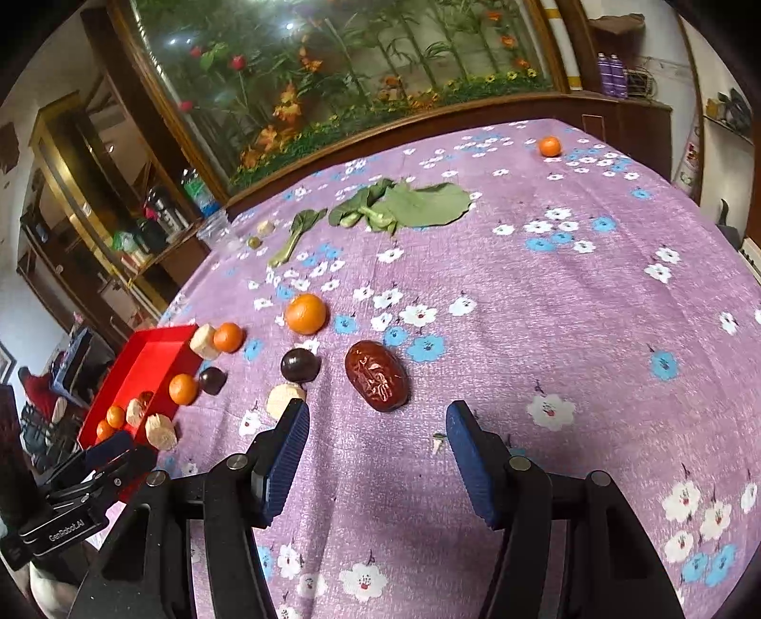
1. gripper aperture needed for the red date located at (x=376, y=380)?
About 3.2 cm.
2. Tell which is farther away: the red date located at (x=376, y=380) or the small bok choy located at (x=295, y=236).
The small bok choy.
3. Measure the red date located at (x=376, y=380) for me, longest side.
About 5.0 cm.
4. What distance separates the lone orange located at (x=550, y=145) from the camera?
About 31.1 cm.
